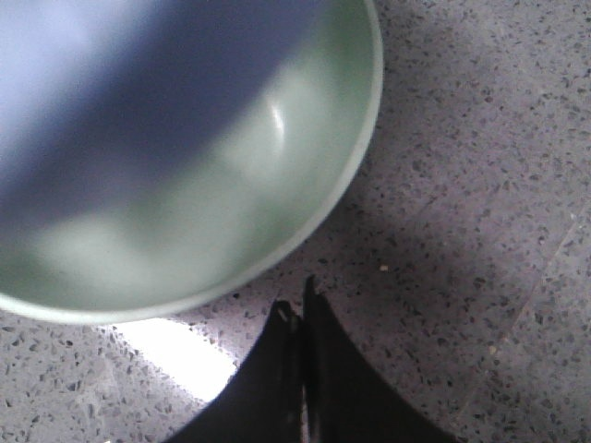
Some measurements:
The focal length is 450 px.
Say how far the point at (x=30, y=293) is from the point at (x=136, y=389). I need it in inches. Leave out the unit.
2
Straight-line distance, the point at (x=555, y=243) to the point at (x=226, y=99)? I need it in inches. Leave out the unit.
5
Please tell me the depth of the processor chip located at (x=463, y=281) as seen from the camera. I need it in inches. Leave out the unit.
processor chip not visible
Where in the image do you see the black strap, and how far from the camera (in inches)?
no black strap visible
